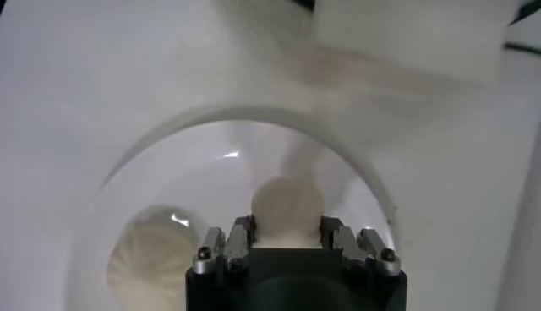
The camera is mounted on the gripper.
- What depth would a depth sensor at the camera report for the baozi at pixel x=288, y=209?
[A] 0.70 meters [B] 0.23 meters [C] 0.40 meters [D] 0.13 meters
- B
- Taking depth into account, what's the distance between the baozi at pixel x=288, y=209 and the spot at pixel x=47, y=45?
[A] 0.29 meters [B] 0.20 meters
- A
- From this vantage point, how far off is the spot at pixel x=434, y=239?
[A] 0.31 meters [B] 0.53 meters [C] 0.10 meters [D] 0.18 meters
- A
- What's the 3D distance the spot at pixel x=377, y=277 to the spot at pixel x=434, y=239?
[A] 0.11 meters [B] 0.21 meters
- B
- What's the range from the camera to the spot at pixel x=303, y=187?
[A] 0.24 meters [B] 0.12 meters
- A
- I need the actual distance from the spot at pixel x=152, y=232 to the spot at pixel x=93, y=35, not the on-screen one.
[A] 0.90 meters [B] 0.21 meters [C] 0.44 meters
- B
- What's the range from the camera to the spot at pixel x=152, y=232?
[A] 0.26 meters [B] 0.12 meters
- A
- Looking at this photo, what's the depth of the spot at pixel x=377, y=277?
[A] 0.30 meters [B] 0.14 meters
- B
